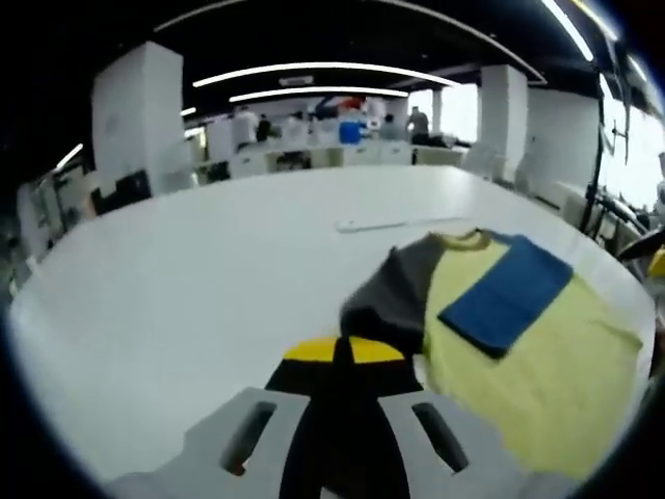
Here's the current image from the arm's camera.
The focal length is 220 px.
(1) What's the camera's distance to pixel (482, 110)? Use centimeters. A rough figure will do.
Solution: Roughly 316 cm
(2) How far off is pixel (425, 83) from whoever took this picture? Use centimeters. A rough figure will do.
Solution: Roughly 472 cm
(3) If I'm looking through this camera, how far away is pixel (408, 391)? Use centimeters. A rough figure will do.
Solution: Roughly 6 cm
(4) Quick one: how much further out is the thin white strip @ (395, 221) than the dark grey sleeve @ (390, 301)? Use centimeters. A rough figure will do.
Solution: Roughly 19 cm
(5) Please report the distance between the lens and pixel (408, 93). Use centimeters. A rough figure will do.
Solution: Roughly 543 cm
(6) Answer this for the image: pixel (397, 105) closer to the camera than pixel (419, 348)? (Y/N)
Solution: N
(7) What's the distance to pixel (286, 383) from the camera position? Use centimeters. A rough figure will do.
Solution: Roughly 7 cm
